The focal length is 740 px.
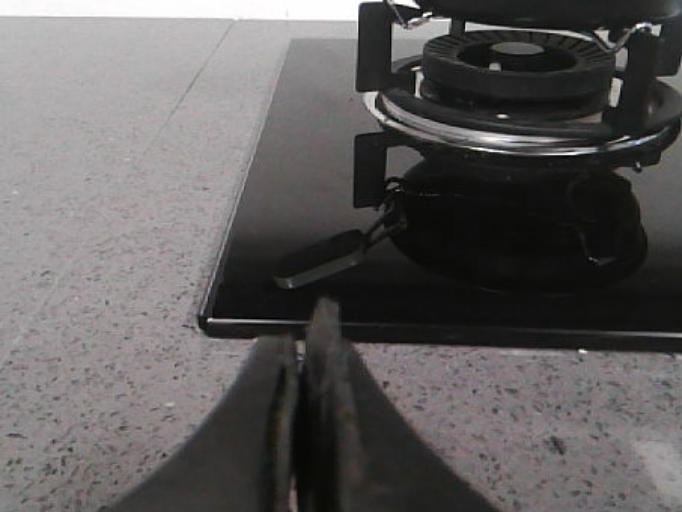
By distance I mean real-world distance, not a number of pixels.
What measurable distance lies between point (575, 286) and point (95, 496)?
6.91 inches

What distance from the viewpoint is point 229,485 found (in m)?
0.073

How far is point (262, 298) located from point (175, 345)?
35mm

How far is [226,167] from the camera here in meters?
0.378

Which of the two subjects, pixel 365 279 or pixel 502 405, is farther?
pixel 365 279

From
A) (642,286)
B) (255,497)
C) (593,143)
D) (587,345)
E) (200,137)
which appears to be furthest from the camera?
(200,137)

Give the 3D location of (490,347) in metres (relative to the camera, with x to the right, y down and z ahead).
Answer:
(0.049, 0.030, 0.246)

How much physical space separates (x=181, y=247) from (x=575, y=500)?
179 millimetres

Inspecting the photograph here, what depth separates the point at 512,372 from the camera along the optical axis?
0.234 m

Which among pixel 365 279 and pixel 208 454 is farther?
pixel 365 279

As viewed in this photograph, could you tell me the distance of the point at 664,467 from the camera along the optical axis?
201mm

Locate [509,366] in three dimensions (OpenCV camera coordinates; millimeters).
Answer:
(53, 35, 237)

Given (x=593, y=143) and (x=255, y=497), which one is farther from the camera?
(x=593, y=143)

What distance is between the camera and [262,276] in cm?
27.4

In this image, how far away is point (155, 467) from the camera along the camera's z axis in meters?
0.210

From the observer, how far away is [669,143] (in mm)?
399

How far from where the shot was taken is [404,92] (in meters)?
0.424

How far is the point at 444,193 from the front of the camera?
34.0cm

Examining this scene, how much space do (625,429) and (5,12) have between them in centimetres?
68.6

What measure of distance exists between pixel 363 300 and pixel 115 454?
0.325ft

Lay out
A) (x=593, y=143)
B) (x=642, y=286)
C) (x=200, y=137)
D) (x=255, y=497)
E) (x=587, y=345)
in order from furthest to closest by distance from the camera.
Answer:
(x=200, y=137), (x=593, y=143), (x=642, y=286), (x=587, y=345), (x=255, y=497)

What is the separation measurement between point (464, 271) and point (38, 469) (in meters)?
0.160

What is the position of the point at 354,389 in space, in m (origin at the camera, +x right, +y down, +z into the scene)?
(0.002, 0.018, 0.099)
